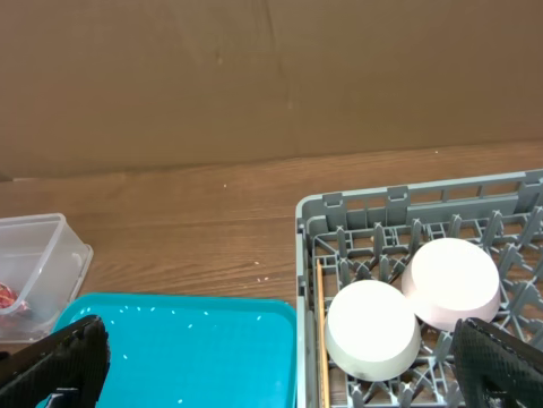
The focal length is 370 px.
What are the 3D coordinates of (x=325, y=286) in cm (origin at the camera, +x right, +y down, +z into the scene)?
(8.2, 12.4, 55.4)

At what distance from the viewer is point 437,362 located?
1.464 ft

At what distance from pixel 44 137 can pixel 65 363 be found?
35.80 inches

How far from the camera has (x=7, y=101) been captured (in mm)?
768

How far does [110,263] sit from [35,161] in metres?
0.403

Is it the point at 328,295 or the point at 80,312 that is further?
the point at 80,312

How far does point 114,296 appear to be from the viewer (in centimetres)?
62.2

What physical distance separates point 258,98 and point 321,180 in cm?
19.7

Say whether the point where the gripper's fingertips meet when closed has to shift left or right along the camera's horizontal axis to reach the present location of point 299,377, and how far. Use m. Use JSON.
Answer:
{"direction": "right", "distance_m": 0.028}

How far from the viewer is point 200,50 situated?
2.021 ft

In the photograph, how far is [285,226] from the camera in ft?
2.178

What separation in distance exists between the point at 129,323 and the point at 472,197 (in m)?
0.568

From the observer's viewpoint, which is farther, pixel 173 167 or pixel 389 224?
pixel 173 167

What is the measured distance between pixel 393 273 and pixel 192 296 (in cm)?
32.1

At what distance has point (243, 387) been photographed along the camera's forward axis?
49.4 cm

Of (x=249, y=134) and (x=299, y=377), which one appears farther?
(x=249, y=134)

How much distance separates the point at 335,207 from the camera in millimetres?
556

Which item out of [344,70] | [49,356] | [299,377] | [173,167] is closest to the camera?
[49,356]

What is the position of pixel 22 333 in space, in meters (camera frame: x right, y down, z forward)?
(-0.413, 0.215, 0.614)

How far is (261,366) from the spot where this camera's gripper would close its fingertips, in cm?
45.3

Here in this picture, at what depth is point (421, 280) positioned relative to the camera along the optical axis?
44.2 centimetres

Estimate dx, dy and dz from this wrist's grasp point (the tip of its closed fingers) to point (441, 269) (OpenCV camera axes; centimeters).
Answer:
(20.7, 4.5, 34.8)

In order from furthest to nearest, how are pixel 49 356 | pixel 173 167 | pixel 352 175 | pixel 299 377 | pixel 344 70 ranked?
1. pixel 173 167
2. pixel 352 175
3. pixel 344 70
4. pixel 299 377
5. pixel 49 356

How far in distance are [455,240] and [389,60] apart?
31.0 centimetres

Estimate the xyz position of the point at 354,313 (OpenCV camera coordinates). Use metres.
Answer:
(0.099, 0.129, 0.432)

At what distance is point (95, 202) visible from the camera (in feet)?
2.721

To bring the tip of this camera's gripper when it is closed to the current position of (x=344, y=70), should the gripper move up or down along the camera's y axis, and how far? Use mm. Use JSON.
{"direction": "up", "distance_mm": 258}
